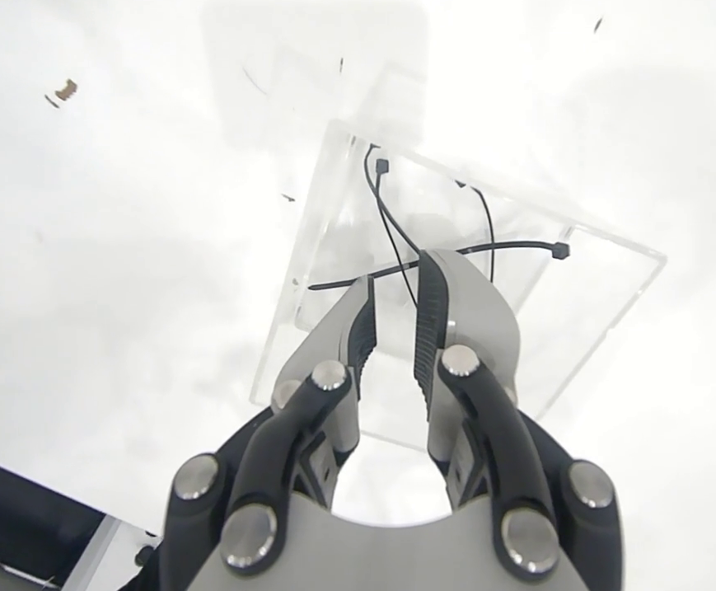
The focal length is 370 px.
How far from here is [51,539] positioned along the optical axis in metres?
0.596

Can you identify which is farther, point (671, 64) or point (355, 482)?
point (355, 482)

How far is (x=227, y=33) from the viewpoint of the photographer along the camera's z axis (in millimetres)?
112

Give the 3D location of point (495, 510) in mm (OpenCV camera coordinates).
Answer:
(23, 35, 61)

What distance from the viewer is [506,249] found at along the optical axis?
136 millimetres

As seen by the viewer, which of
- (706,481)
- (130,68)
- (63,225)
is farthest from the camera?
(706,481)

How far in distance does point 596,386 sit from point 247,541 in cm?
16.5

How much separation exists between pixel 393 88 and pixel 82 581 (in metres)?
0.667

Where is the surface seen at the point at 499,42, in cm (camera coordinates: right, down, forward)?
(4.3, -7.7, 10.3)

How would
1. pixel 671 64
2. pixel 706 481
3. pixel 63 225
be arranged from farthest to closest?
pixel 706 481 → pixel 63 225 → pixel 671 64

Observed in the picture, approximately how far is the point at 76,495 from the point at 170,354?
13.4cm

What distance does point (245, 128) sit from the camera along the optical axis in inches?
4.95

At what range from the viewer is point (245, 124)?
125 millimetres

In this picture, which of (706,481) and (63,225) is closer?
(63,225)

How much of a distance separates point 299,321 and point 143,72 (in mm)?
103

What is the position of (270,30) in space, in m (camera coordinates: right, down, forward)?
(-0.026, -0.081, 0.110)

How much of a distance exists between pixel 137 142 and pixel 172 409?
0.426ft

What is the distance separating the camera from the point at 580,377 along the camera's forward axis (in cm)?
16.1

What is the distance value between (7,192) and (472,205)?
173 mm

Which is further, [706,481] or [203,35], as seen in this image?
[706,481]

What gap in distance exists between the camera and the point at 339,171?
129mm

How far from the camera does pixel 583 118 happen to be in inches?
4.32

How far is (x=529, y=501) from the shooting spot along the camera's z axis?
2.37 inches
